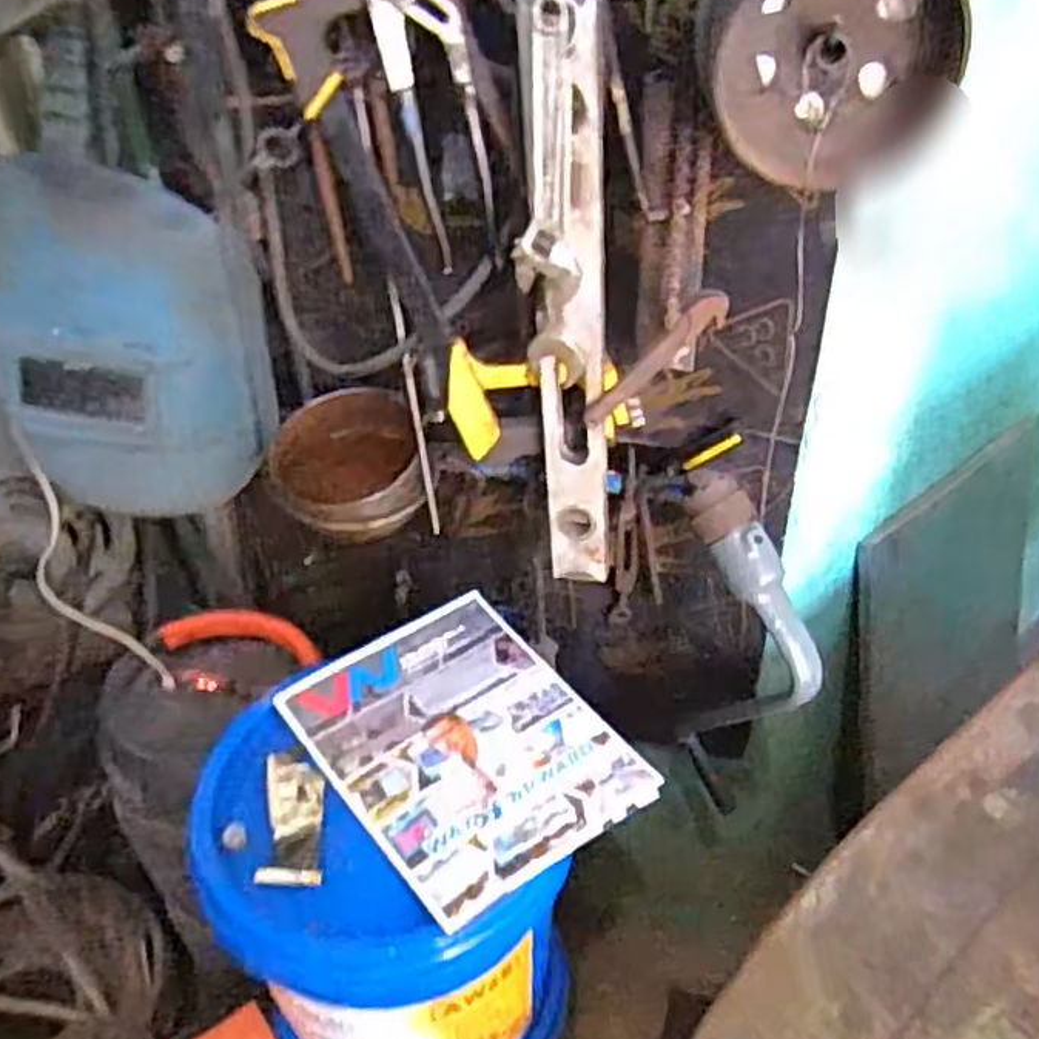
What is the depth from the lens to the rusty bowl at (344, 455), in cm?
88.5
